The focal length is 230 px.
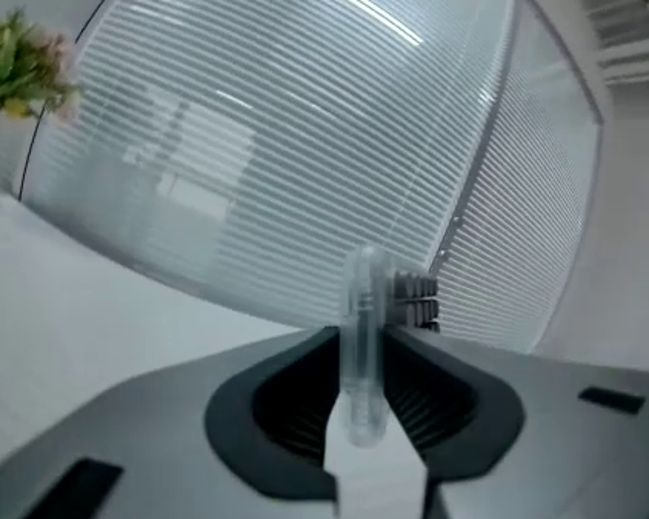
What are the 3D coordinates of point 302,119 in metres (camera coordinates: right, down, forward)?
(-0.048, -0.258, 0.384)

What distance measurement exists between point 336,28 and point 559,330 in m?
1.719

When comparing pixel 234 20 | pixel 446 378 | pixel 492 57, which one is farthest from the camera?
pixel 492 57

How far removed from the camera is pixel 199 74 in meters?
0.314

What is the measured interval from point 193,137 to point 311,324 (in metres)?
0.453

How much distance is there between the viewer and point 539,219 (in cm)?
65.9

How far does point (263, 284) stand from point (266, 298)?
32mm

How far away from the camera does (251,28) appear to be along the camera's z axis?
298 millimetres

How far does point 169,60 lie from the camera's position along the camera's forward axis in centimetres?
29.1

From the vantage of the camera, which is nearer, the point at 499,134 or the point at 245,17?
the point at 245,17

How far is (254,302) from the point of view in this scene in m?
0.488

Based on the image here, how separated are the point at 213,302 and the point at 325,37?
1.890 feet

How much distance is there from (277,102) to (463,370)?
458mm

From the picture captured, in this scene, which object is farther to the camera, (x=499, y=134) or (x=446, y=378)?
(x=499, y=134)

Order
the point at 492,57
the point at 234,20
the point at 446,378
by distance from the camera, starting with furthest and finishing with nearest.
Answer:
the point at 492,57
the point at 234,20
the point at 446,378

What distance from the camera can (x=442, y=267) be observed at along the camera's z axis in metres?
0.584

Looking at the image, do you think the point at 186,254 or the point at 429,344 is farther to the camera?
the point at 186,254

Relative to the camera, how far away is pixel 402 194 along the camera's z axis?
487mm

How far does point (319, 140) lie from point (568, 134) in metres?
1.105

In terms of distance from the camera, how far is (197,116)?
13.49 inches

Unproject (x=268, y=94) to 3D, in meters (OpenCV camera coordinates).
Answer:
(-0.111, -0.293, 0.355)

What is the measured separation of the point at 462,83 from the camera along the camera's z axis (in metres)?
0.417

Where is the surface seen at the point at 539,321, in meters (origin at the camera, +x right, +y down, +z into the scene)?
(1.092, 0.375, 0.919)
